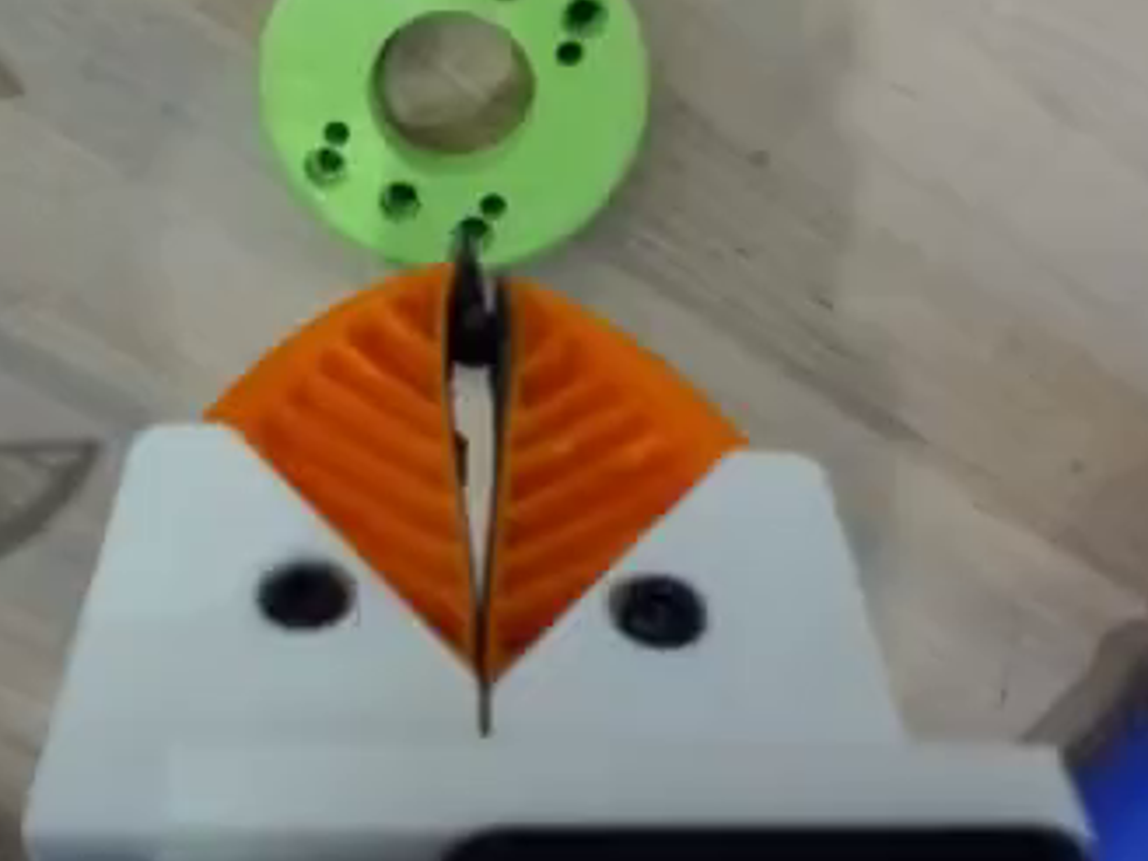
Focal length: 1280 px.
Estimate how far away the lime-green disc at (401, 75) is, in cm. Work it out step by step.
Actual size ≈ 8.8 cm
Endpoints: (260, 75), (645, 75)
Size in pixels = 645 − 260 = 385 px
Depth = focal length × actual size / size in pixels = 1280 × 8.8 / 385 = 29.3 cm
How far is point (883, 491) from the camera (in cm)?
35.2
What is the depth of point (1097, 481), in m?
0.350
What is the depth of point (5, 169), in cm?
32.4
